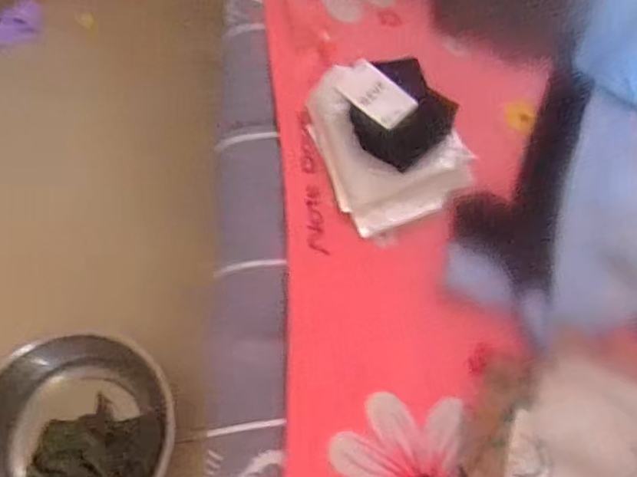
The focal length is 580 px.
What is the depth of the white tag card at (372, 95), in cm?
59.9
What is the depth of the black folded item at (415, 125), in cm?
60.6
